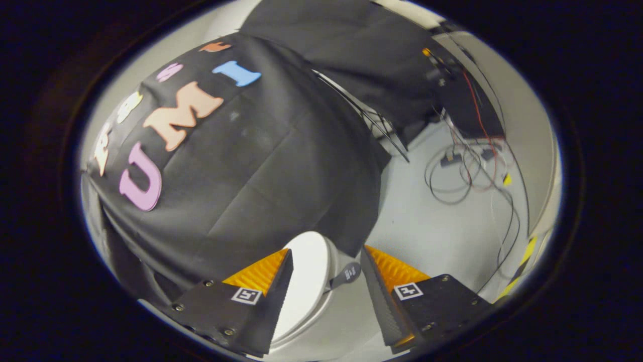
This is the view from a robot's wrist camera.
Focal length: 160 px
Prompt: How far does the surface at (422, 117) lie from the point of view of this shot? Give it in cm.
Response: about 83.2 centimetres

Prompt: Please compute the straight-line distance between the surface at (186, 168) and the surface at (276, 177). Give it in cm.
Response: about 45.2 centimetres

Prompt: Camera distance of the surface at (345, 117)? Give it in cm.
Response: about 89.1 centimetres

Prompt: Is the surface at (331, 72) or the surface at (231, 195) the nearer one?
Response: the surface at (231, 195)

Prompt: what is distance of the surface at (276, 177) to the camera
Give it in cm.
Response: about 72.2 centimetres

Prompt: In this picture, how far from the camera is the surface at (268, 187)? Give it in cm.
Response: about 71.1 centimetres

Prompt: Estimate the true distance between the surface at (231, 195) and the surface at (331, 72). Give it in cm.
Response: about 99.5 centimetres

